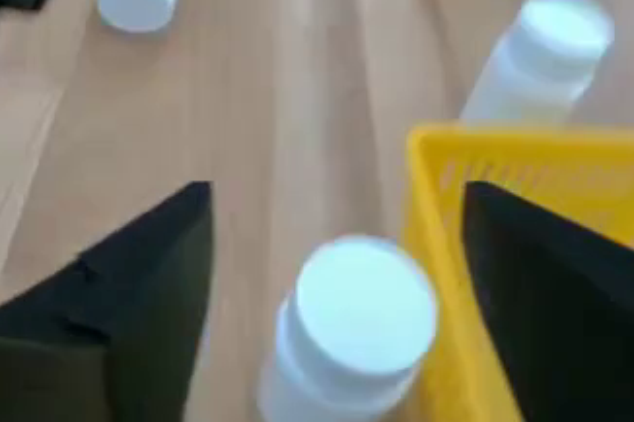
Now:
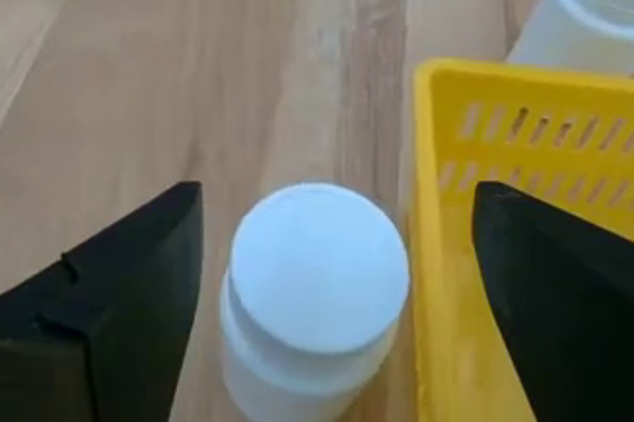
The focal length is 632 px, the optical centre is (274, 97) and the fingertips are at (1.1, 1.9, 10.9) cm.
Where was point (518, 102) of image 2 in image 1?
[484, 156]
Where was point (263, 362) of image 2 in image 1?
[313, 383]
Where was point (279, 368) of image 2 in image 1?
[326, 389]
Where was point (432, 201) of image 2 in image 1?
[440, 244]
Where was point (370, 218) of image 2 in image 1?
[391, 267]
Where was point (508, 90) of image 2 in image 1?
[476, 147]
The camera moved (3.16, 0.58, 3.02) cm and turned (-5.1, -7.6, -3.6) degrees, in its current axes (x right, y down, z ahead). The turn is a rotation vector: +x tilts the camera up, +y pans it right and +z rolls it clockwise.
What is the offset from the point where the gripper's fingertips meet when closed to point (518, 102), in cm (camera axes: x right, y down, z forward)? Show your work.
Same point in image 1: (484, 156)
Lens distortion: small
With the camera's turn undone = (484, 156) rotated by (5.1, 7.6, 3.6) degrees = (578, 118)
Disparity in x = 578 - 518 = 60 px
Pixels from centre = 578 - 274 = 304 px
Depth = (focal length * move right - pixels from centre * move ahead) / disparity = (632 * 3.16 - 304 * 3.02) / 60 = (1997.12 - 918.08) / 60 = 1079.04 / 60 = 18.0 cm
Right of the camera = (x - centre x) * depth / focal length = (518 - 274) * 18.0 / 632 = 6.9 cm
Down from the camera = (y - centre y) * depth / focal length = (102 - 97) * 18.0 / 632 = 0.1 cm
From the fingertips = (right, down, depth) - fingertips = (6.9, 0.1, 18.0) - (1.1, 1.9, 10.9) = (5.8, -1.8, 7.1) cm
Between the fingers? no
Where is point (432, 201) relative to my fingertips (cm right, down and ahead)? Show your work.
Same point in image 1: (440, 244)
Lens distortion: small
With the camera's turn undone = (440, 244) rotated by (5.1, 7.6, 3.6) degrees = (521, 204)
Disparity in x = 521 - 432 = 89 px
Pixels from centre = 521 - 274 = 247 px
Depth = (focal length * move right - pixels from centre * move ahead) / disparity = (632 * 3.16 - 247 * 3.02) / 89 = (1997.12 - 745.94) / 89 = 1251.18 / 89 = 14.1 cm
Right of the camera = (x - centre x) * depth / focal length = (432 - 274) * 14.1 / 632 = 3.5 cm
Down from the camera = (y - centre y) * depth / focal length = (201 - 97) * 14.1 / 632 = 2.3 cm
From the fingertips = (right, down, depth) - fingertips = (3.5, 2.3, 14.1) - (1.1, 1.9, 10.9) = (2.4, 0.4, 3.2) cm
Between the fingers? no
